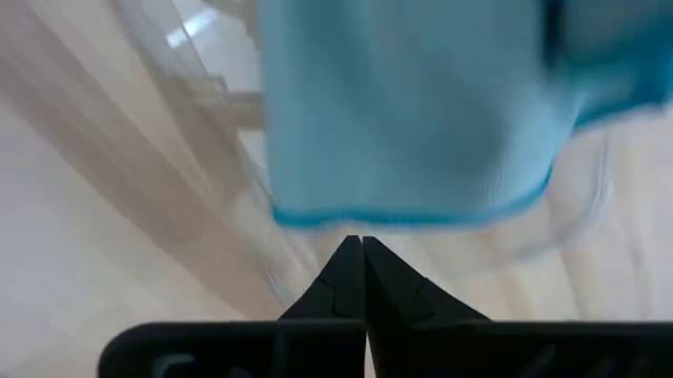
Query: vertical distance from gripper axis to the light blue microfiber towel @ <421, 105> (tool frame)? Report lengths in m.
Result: 0.042m up
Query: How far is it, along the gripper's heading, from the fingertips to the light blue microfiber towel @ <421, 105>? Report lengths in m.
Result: 0.026m
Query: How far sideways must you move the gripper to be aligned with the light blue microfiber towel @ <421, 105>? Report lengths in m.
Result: 0.020m right
